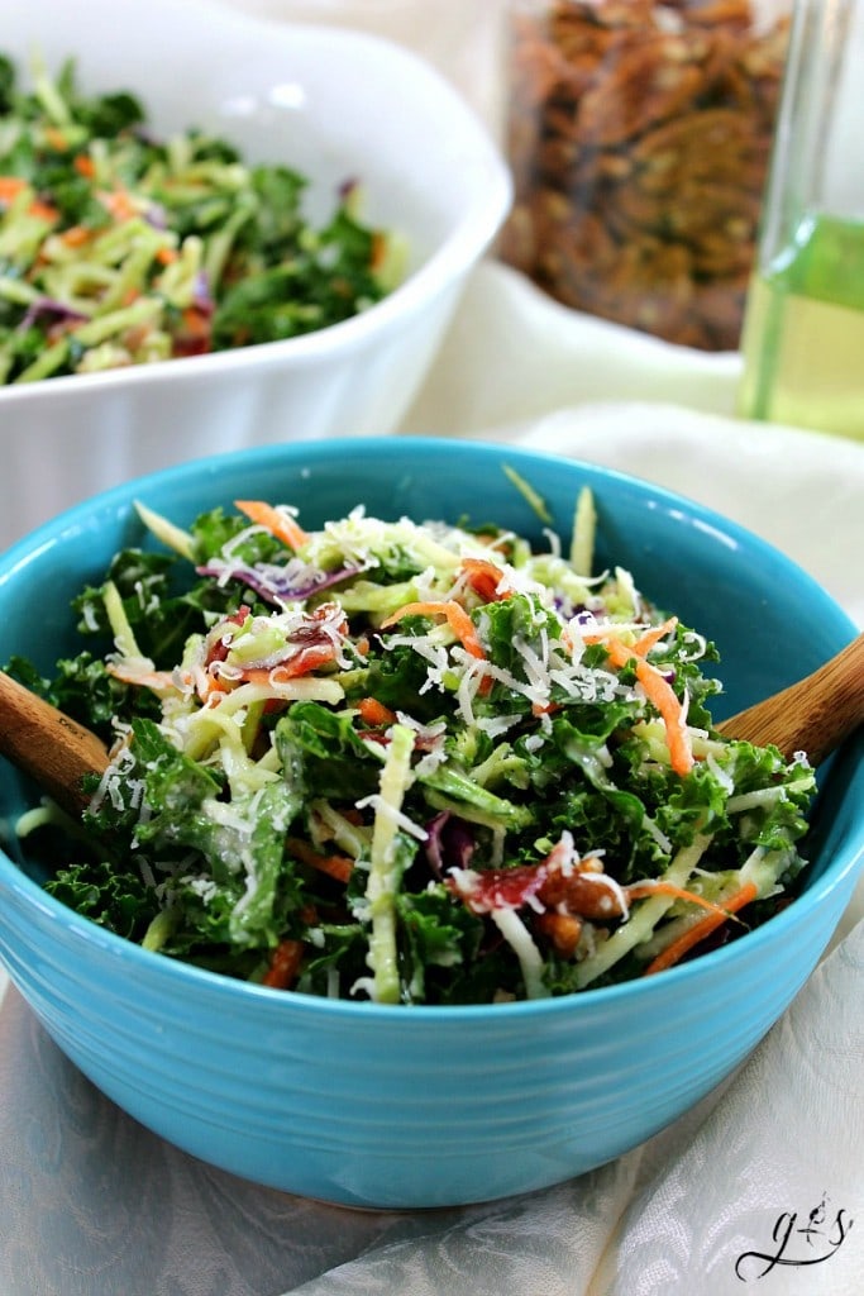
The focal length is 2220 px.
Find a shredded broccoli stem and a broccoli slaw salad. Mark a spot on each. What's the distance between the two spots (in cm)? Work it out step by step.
Shredded broccoli stem: pixel (387, 867), depth ≈ 39.6 cm
Broccoli slaw salad: pixel (410, 761), depth ≈ 41.6 cm
Difference across the image ≈ 1.8 cm
Depth difference = 41.6 - 39.6 = 2.0 cm
Distance = sqrt(difference across the image^2 + depth difference^2) = sqrt(1.8^2 + 2.0^2) = 2.7 cm
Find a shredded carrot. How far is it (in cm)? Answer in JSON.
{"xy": [653, 689], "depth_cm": 42.6}
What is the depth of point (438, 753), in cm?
41.1
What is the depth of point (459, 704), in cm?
42.6
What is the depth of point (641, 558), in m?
0.517
